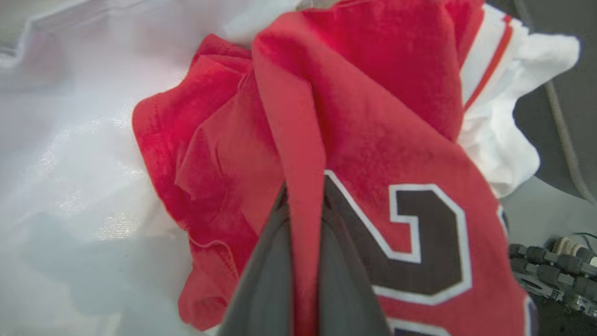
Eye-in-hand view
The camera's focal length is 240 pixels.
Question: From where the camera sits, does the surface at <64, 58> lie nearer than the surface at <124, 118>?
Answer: yes

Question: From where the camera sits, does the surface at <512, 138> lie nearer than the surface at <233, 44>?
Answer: yes

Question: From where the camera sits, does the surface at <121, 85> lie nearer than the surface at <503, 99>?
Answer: no

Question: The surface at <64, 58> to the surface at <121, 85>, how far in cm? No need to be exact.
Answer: 4 cm

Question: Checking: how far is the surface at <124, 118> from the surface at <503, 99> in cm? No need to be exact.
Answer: 24 cm

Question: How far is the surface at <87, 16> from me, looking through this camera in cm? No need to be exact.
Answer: 12 cm

